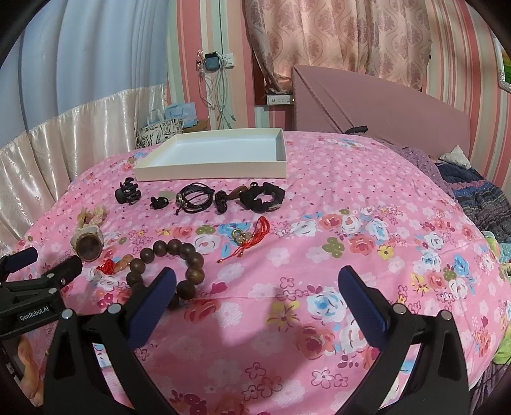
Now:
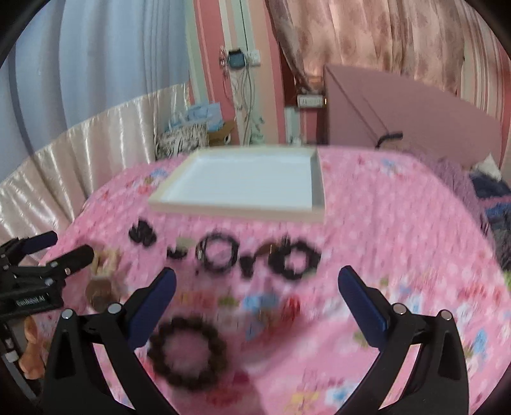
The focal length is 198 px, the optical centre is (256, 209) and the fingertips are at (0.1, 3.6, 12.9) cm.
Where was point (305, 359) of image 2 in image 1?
[280, 265]
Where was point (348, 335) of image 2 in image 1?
[317, 246]
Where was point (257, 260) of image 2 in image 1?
[229, 201]
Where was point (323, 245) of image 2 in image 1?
[286, 189]
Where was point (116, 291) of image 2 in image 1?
[101, 238]
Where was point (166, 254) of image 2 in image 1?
[149, 205]
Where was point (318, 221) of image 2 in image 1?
[282, 176]
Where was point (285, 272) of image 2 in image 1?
[254, 204]
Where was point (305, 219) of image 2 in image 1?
[271, 173]
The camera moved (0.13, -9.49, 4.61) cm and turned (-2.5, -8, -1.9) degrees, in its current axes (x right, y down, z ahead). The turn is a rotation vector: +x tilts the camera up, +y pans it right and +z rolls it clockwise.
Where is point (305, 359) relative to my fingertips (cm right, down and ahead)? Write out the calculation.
Match in image 1: (280, 265)
Lens distortion: too large to triangulate
Depth ≈ 14.7 cm
Right of the camera ≈ 4.9 cm
Down from the camera ≈ 14.7 cm
Offset = (right, down, depth) - fingertips = (4.9, 14.7, 14.7) - (0.1, 3.6, 12.9) = (4.8, 11.1, 1.8) cm
Would the fingertips close on that exact spot? no
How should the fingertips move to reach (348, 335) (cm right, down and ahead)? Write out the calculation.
Match in image 1: (317, 246)
Lens distortion: too large to triangulate
Depth ≈ 15.8 cm
Right of the camera ≈ 9.7 cm
Down from the camera ≈ 13.1 cm
Offset = (right, down, depth) - fingertips = (9.7, 13.1, 15.8) - (0.1, 3.6, 12.9) = (9.6, 9.5, 2.9) cm
Would the fingertips close on that exact spot? no
